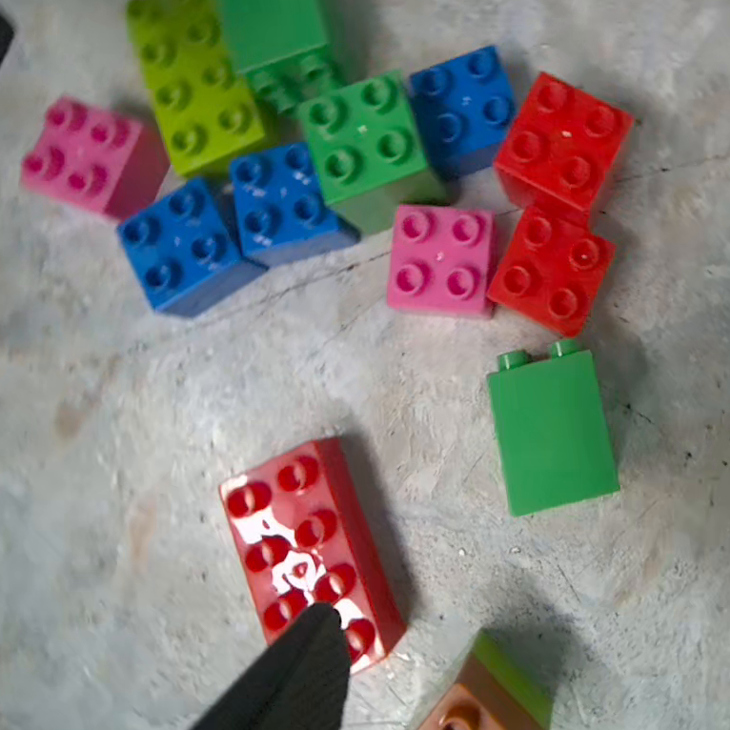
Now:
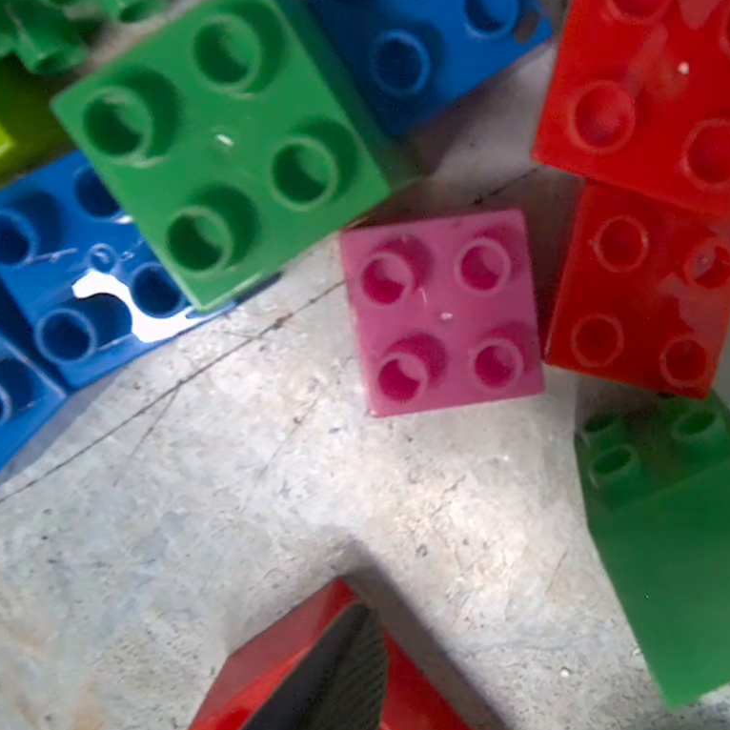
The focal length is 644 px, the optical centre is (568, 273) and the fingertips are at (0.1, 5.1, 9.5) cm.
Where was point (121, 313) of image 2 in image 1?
[282, 216]
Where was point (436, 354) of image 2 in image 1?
[428, 273]
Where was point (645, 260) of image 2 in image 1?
[548, 243]
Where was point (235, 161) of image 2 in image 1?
[363, 138]
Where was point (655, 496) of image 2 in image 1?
[530, 367]
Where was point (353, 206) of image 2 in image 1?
[407, 168]
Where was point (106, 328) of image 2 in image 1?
[273, 222]
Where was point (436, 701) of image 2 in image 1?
[371, 546]
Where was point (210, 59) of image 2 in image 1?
[366, 96]
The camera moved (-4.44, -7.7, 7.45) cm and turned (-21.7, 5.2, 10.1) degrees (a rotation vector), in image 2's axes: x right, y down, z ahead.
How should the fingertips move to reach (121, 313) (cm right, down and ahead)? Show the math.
Match in image 1: (282, 216)
Lens distortion: small
With the camera's turn undone = (282, 216) rotated by (21.7, -5.2, -10.1) degrees = (145, 8)
Parallax in y = 8 − 313 = -305 px
Pixels from centre = 8 − 273 = -265 px
Depth = (focal length × move down − pixels from centre × move ahead) ÷ parallax = (644 × (-7.7) − (-265) × 7.45) ÷ (-305) = (-4958.8 − (-1974.25)) ÷ (-305) = -2984.55 ÷ (-305) = 9.8 cm
Right of the camera = (x − centre x) × depth ÷ focal length = (121 − 568) × 9.8 ÷ 644 = -6.8 cm
Down from the camera = (y − centre y) × depth ÷ focal length = (313 − 273) × 9.8 ÷ 644 = 0.6 cm
Offset = (right, down, depth) − fingertips = (-6.8, 0.6, 9.8) − (0.1, 5.1, 9.5) = (-6.9, -4.5, 0.3) cm
Between the fingers? no
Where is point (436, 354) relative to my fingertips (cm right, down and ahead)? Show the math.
Match in image 1: (428, 273)
Lens distortion: small
With the camera's turn undone = (428, 273) rotated by (21.7, -5.2, -10.1) degrees = (332, 48)
Parallax in y = 48 − 354 = -306 px
Pixels from centre = 48 − 273 = -225 px
Depth = (focal length × move down − pixels from centre × move ahead) ÷ parallax = (644 × (-7.7) − (-225) × 7.45) ÷ (-306) = (-4958.8 − (-1676.25)) ÷ (-306) = -3282.55 ÷ (-306) = 10.7 cm
Right of the camera = (x − centre x) × depth ÷ focal length = (436 − 568) × 10.7 ÷ 644 = -2.2 cm
Down from the camera = (y − centre y) × depth ÷ focal length = (354 − 273) × 10.7 ÷ 644 = 1.3 cm
Offset = (right, down, depth) − fingertips = (-2.2, 1.3, 10.7) − (0.1, 5.1, 9.5) = (-2.3, -3.8, 1.2) cm
Between the fingers? no
